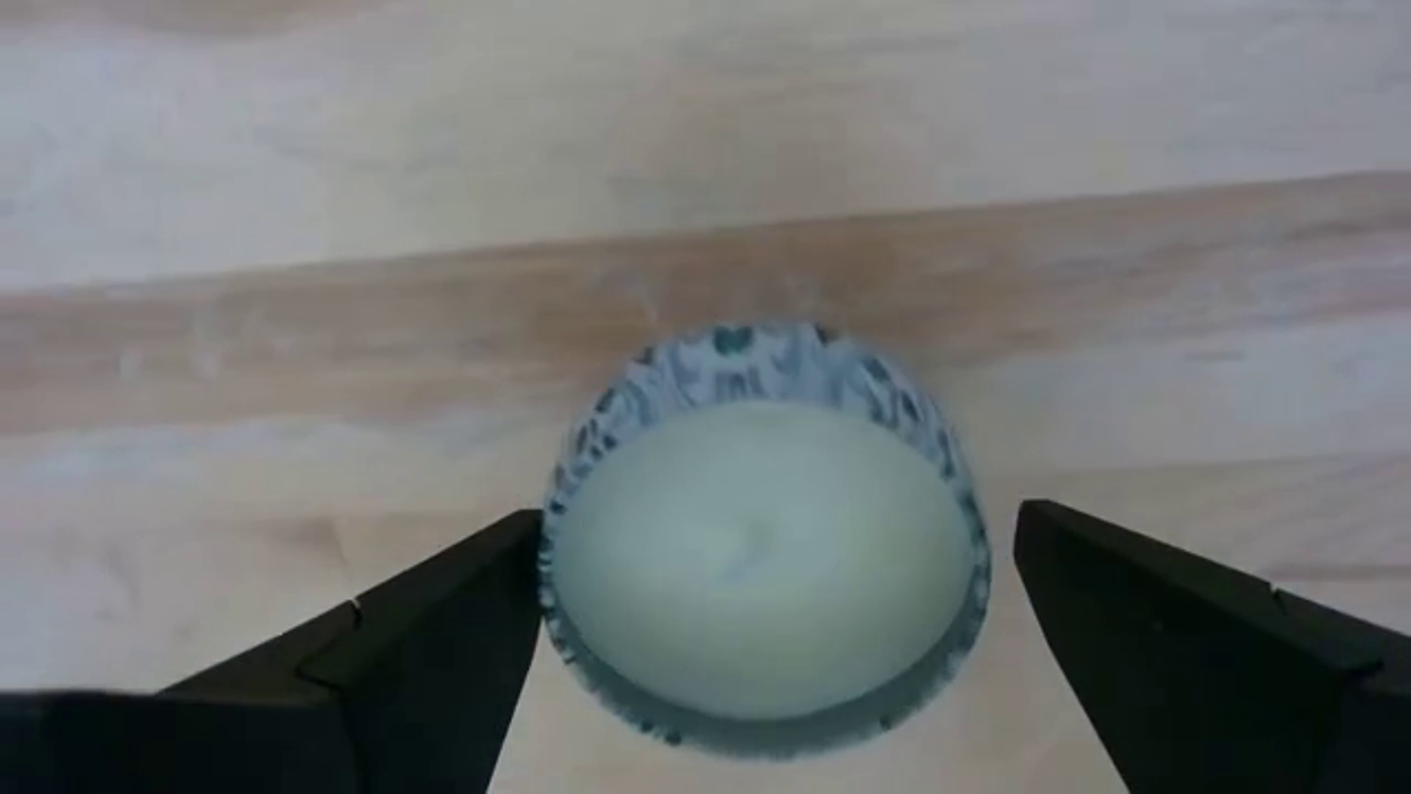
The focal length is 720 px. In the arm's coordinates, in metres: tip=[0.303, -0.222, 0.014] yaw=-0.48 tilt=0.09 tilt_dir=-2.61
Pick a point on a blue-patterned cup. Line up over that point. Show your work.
Blue-patterned cup: at (825, 382)
Where the gripper would land: (777, 528)
Error right in the picture: about 0.004 m
Error up in the picture: about 0.028 m
Picture right, in the arm's axes = (cos(yaw), sin(yaw)) = (cos(-0.48), sin(-0.48)) = (0.887, -0.462)
Picture up, in the arm's axes = (-sin(yaw), cos(yaw)) = (0.462, 0.887)
Move = error right * picture right + error up * picture up = 0.004 * (0.887, -0.462) + 0.028 * (0.462, 0.887) = (0.016, 0.023) m
Goal = tip + move = (0.303, -0.222) + (0.016, 0.023) = (0.319, -0.199) m
Length of the move = sqrt(0.016^2 + 0.023^2) = 0.028 m
Lined up before the move (within 0.02 m)? 0.028 >= 0.02, so no
